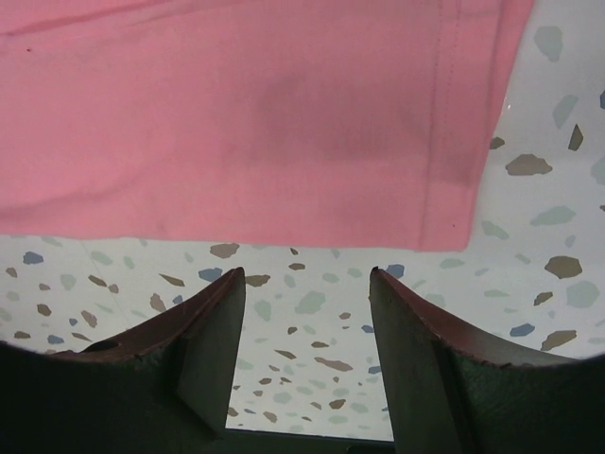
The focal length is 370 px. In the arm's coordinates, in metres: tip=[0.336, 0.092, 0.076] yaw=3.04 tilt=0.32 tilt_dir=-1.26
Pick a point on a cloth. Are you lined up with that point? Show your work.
Cloth: at (322, 123)
Where the gripper would land: (323, 199)
Offset right in the image ≈ -0.001 m
Offset up in the image ≈ 0.041 m
Image right, in the arm's axes = (cos(yaw), sin(yaw)) = (cos(3.04), sin(3.04)) = (-0.995, 0.101)
Image up, in the arm's axes = (-sin(yaw), cos(yaw)) = (-0.101, -0.995)
Move = offset right · image right + offset up · image up = -0.001 · (-0.995, 0.101) + 0.041 · (-0.101, -0.995) = (-0.003, -0.041) m
Goal = tip + move = (0.336, 0.092) + (-0.003, -0.041) = (0.333, 0.051) m
Length of the move = √((-0.003)² + (-0.041)²) = 0.041 m
Lined up (within 0.02 m)? 0.041 ≥ 0.02, so no
